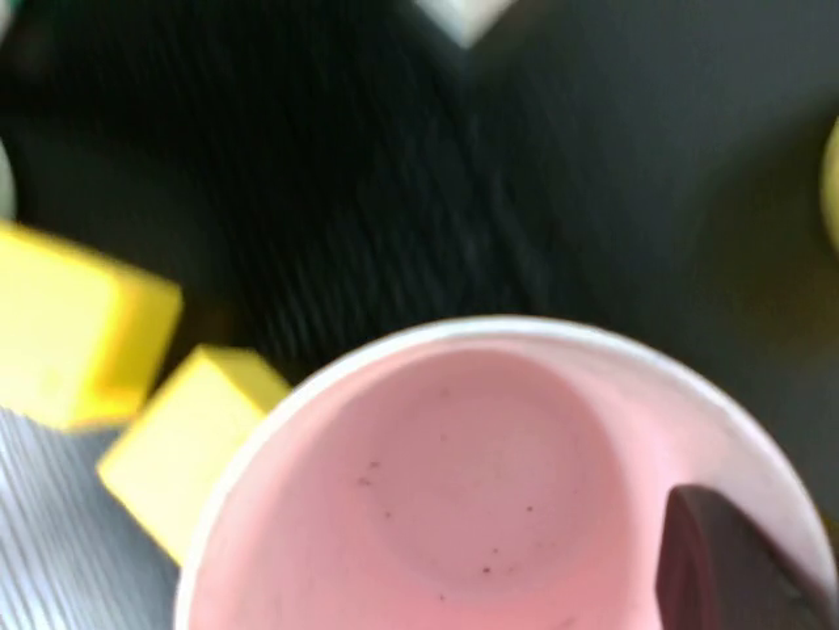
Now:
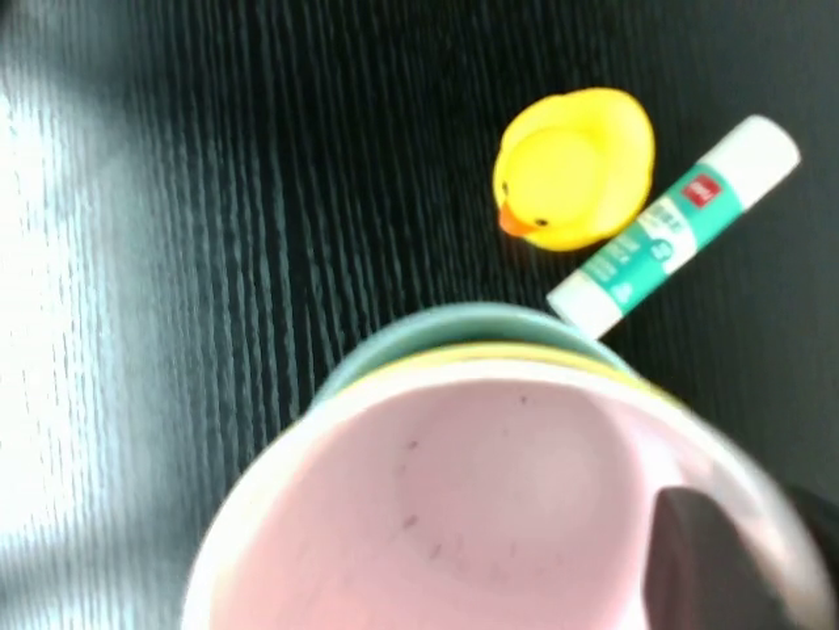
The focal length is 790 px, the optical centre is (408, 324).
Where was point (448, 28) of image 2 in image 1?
out of view
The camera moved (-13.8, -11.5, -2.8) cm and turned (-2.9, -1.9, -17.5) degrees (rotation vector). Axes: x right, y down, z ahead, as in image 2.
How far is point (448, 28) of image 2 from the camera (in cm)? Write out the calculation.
Match in image 1: out of view, so can't triangulate
Depth by eye ~ 26.6 cm
